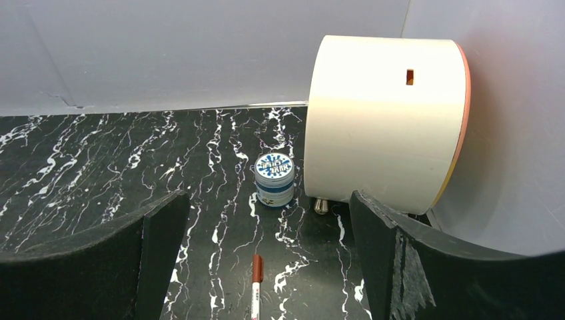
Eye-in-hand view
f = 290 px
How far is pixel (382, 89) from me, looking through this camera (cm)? Roughly 32 centimetres
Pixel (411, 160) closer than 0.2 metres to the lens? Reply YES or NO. NO
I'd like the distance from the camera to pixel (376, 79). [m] Roughly 0.32 metres
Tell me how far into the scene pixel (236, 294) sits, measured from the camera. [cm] Roughly 39 centimetres
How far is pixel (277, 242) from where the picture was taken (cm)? Roughly 44 centimetres
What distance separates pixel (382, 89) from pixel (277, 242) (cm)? Roughly 27 centimetres
